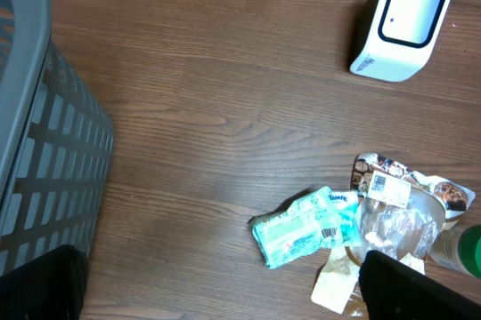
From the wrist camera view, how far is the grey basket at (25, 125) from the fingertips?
5.2 in
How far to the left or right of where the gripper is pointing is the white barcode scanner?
9.3 in right
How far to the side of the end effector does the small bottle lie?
11.9 in right
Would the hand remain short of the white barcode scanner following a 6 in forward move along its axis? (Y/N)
Y
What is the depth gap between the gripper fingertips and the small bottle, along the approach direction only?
7.8 in
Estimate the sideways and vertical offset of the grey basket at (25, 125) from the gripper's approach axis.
4.1 in left, then 0.8 in up
